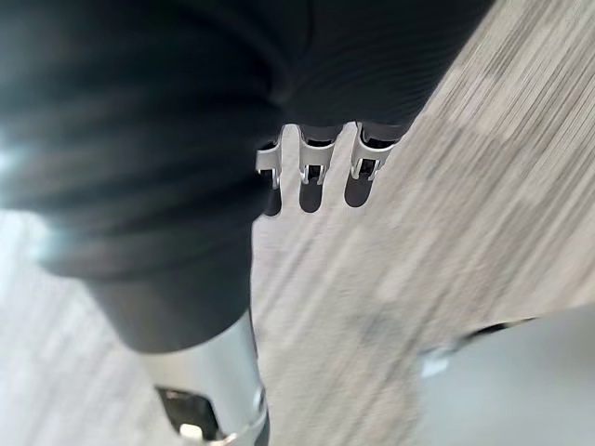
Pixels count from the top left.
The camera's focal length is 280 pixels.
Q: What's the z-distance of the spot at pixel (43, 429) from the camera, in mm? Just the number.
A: 943
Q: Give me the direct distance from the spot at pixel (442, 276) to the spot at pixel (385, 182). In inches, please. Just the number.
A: 8.7
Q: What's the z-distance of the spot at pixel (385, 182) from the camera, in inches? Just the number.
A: 23.9
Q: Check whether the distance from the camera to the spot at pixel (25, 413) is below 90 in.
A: Yes
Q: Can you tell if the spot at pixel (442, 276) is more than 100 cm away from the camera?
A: No
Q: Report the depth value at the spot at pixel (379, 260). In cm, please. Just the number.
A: 59.0
